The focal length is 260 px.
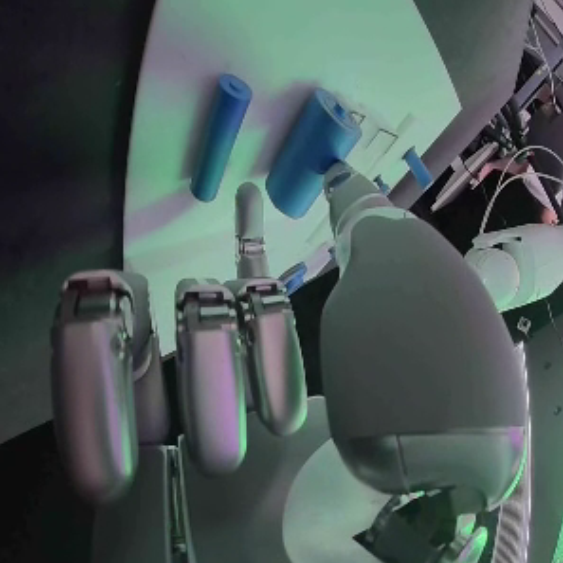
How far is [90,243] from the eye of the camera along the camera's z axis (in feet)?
0.377

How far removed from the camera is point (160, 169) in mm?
107

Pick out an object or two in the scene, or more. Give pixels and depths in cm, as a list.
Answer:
- board (296, 10): 7.9 cm

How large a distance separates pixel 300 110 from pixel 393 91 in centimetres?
8.7

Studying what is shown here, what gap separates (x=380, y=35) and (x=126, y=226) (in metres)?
0.161

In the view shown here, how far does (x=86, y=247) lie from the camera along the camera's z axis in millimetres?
115

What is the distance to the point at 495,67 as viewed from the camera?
0.751ft

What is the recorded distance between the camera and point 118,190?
0.105m

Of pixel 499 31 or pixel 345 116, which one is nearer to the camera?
pixel 345 116

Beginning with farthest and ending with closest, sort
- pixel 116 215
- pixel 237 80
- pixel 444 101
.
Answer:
pixel 444 101, pixel 116 215, pixel 237 80

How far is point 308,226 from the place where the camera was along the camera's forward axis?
274 mm

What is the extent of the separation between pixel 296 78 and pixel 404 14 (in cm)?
7.5

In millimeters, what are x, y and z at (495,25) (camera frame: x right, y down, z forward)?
(218, -210, 148)

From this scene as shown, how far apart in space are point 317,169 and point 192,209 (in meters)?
0.074

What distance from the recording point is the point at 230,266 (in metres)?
0.232

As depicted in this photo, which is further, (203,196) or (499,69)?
(499,69)

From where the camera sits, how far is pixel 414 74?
0.498ft

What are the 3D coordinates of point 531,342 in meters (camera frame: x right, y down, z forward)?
(3.058, 0.696, 2.183)
